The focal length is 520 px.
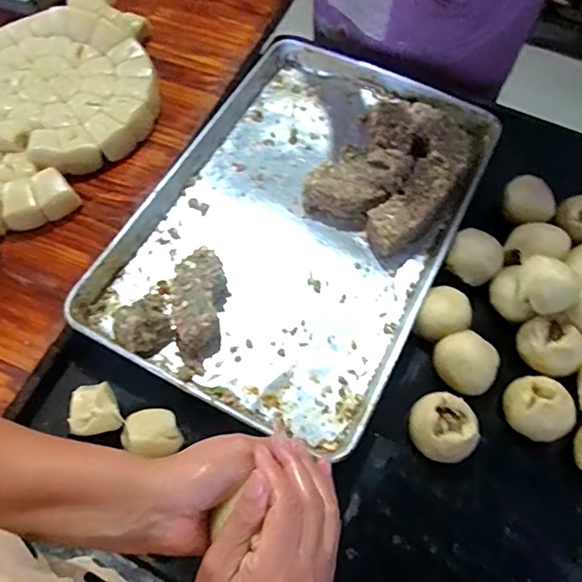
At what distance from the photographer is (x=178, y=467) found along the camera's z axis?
34.0cm

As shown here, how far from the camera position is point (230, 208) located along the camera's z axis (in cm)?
78.5

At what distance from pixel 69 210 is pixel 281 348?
357 millimetres

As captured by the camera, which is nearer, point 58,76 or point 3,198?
point 3,198

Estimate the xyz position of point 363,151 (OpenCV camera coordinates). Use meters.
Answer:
(0.109, -0.209, 0.770)

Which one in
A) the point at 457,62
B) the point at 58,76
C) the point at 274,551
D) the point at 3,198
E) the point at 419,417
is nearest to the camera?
the point at 274,551

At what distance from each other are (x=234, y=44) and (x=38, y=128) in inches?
14.17

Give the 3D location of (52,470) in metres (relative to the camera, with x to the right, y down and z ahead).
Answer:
(-0.146, 0.110, 0.315)

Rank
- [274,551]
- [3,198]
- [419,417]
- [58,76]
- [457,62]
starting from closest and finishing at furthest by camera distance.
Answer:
[274,551], [419,417], [3,198], [58,76], [457,62]

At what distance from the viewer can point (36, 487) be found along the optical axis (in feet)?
1.014

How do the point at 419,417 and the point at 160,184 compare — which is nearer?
the point at 419,417

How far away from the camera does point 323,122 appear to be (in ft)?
2.829

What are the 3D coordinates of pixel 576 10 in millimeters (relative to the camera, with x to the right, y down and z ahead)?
(1082, -1064, 1953)

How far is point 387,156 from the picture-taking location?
0.766 m

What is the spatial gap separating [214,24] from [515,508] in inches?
35.07

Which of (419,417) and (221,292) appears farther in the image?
(221,292)

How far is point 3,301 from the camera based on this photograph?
65.8 cm

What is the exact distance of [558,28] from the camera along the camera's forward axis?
2.018 m

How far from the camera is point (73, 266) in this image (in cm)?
69.7

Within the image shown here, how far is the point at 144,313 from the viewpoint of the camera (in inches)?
25.97

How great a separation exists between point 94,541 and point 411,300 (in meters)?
0.495

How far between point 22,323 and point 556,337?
66.7 cm

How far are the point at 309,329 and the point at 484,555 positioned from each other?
0.332 metres
